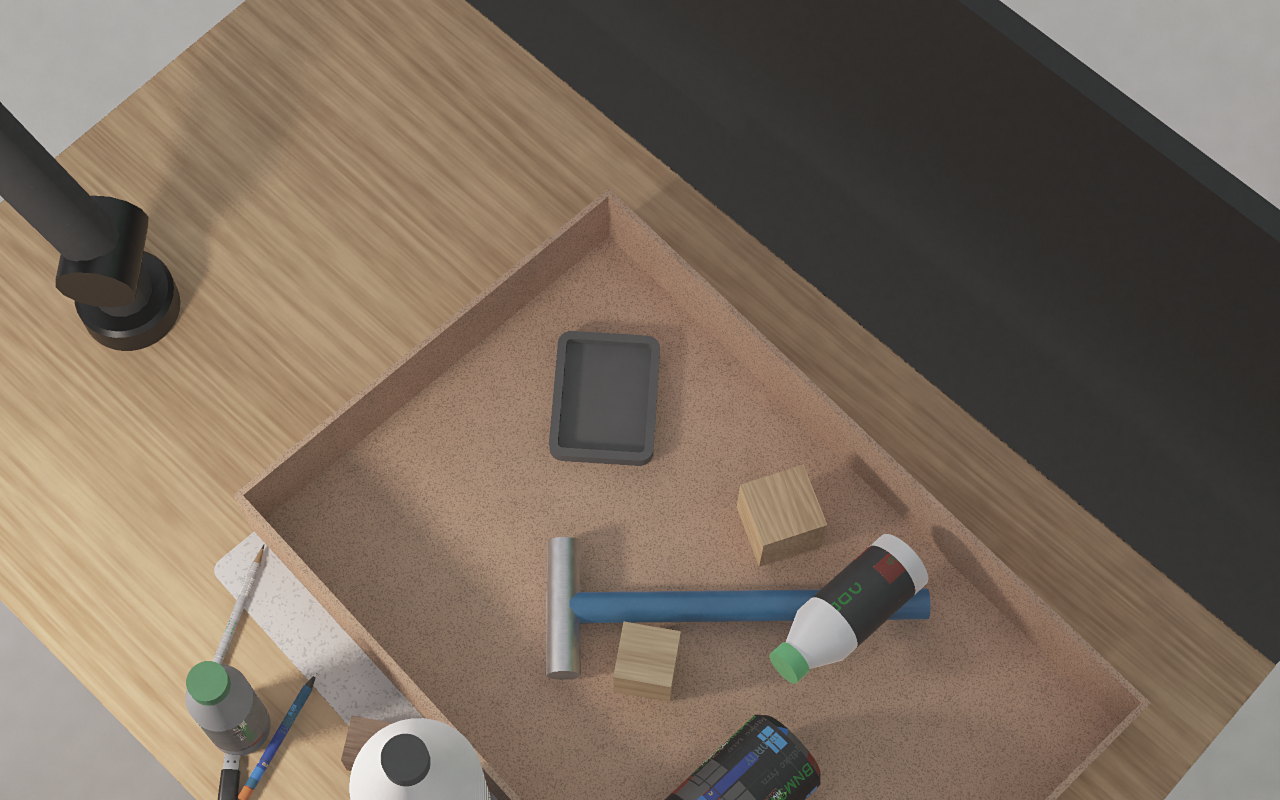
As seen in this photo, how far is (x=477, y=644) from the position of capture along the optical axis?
1586 mm

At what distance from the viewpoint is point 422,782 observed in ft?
4.113

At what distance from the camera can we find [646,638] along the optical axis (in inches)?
60.73

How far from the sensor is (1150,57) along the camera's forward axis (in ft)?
9.524

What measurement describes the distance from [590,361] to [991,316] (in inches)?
13.54

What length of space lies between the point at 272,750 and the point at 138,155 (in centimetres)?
55.6

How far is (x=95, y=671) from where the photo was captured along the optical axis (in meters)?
1.580

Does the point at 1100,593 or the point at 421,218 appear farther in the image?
the point at 421,218

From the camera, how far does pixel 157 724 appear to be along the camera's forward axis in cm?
156.4

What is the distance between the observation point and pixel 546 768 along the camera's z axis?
1.548 metres

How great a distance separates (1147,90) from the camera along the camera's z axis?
9.453ft

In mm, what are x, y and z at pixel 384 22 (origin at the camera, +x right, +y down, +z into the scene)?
(-233, -344, 1817)

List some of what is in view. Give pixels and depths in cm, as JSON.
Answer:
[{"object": "bottle", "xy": [850, 607], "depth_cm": 152.0}, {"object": "block", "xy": [781, 515], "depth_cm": 157.4}]

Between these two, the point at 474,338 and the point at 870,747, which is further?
the point at 474,338

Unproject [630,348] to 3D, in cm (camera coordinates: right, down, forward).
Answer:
(-0.8, -4.4, 168.4)

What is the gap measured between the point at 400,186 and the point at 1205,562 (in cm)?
77.6

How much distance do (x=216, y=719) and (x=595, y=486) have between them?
365mm

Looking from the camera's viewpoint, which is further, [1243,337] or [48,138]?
[48,138]
